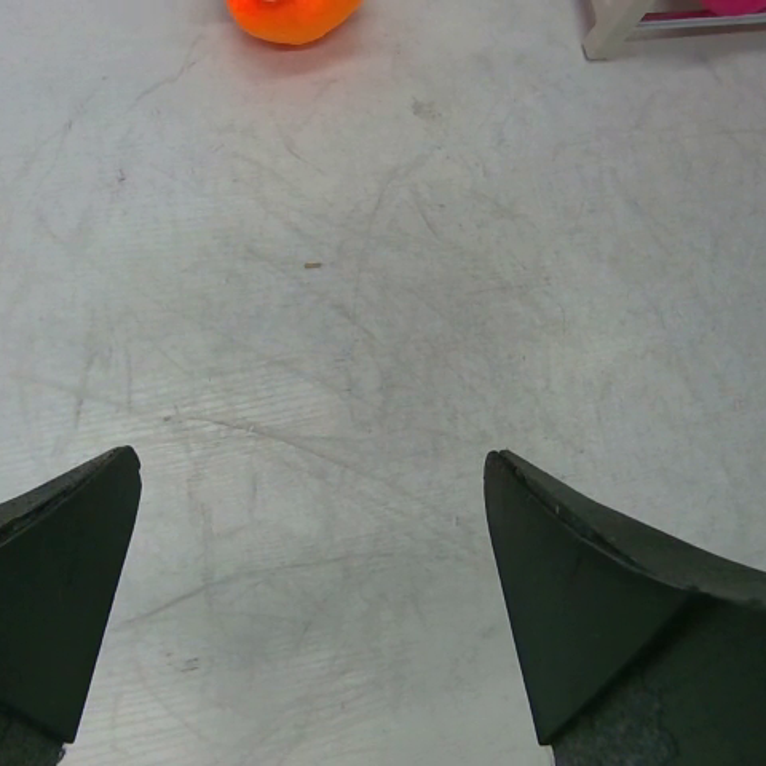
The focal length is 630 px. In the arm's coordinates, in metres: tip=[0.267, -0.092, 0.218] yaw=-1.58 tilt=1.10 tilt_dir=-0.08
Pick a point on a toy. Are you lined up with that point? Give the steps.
Toy: pixel (291, 27)
Going straight down, the gripper lands at: (277, 496)
Error right in the picture ≈ -0.002 m
Error up in the picture ≈ 0.264 m
Picture right, in the arm's axes = (cos(yaw), sin(yaw)) = (cos(-1.58), sin(-1.58)) = (-0.009, -1.000)
Picture up, in the arm's axes = (-sin(yaw), cos(yaw)) = (1.000, -0.009)
Move = error right × picture right + error up × picture up = -0.002 × (-0.009, -1.000) + 0.264 × (1.000, -0.009) = (0.264, 0.000) m
Target = tip + move = (0.267, -0.092) + (0.264, 0.000) = (0.531, -0.092) m
Length of the move = √(0.264² + 0.000²) = 0.264 m
Lined up (within 0.02 m)? 0.264 ≥ 0.02, so no
